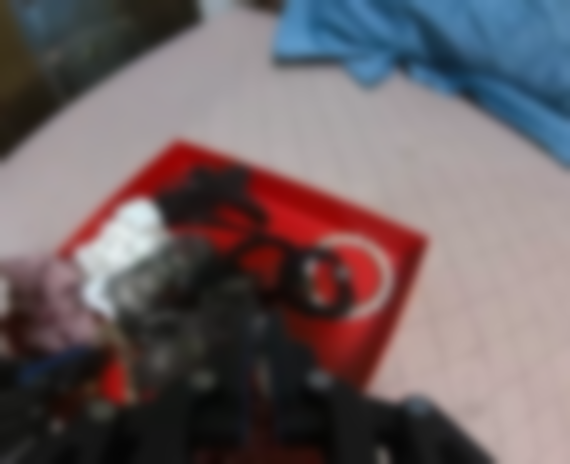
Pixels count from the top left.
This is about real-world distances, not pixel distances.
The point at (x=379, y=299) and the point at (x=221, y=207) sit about 14.2 cm from each other.
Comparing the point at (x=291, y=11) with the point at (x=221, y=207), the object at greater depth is the point at (x=291, y=11).
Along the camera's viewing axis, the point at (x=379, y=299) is 20.6 cm out.
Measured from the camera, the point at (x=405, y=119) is 34.6 cm away.
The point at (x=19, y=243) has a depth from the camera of 26.1 cm.
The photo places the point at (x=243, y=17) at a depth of 58.5 cm.
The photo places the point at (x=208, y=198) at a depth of 23.3 cm.
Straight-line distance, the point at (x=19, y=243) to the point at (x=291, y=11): 52.8 cm.
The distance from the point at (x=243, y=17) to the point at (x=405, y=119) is 47.1 cm.
